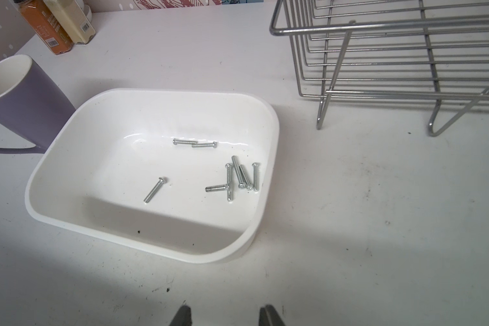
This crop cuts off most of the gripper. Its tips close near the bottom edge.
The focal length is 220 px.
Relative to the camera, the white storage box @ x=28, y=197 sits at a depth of 8.4 inches.
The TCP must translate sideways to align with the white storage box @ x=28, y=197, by 7.6 inches to the left.
